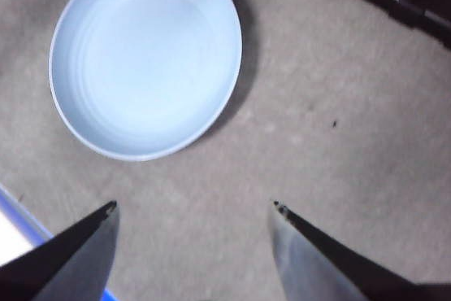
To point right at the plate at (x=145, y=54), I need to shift 5.5 centimetres left and 1.7 centimetres up.
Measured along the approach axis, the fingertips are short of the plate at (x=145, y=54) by 26.8 centimetres.
